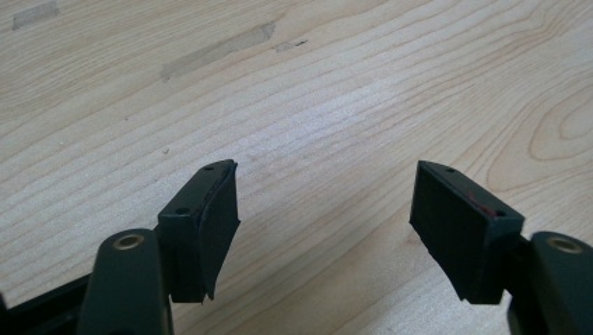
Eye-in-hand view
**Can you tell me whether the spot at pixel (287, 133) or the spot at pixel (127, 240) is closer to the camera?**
It's the spot at pixel (127, 240).

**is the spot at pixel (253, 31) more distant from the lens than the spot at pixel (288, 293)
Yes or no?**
yes

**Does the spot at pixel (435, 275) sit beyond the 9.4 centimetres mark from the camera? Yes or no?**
yes

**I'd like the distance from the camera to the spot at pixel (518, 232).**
Close to 6.7 centimetres.

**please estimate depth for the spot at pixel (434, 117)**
Depth: 14.7 centimetres.

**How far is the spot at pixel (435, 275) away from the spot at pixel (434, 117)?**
The distance is about 7.4 centimetres.

